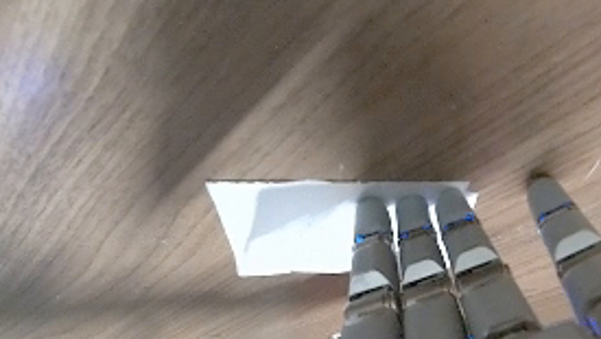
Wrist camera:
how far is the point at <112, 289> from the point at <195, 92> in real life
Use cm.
12.3

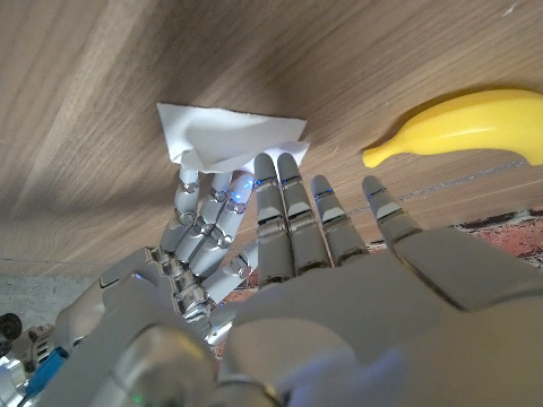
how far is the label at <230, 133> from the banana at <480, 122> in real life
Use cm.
16.8

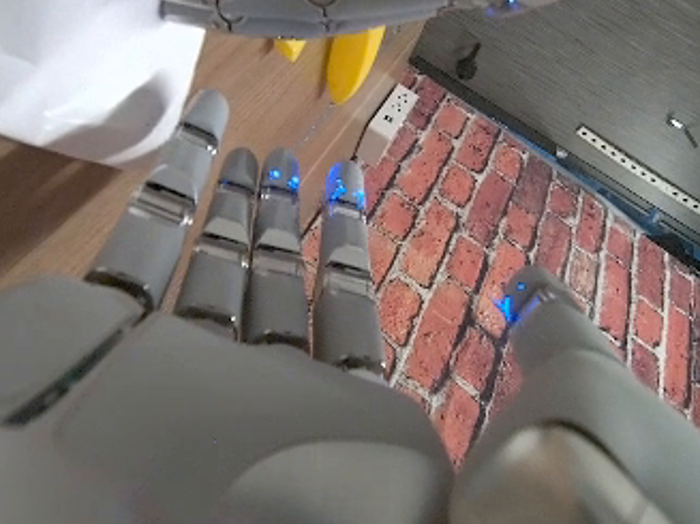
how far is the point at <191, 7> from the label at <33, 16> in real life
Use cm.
4.9

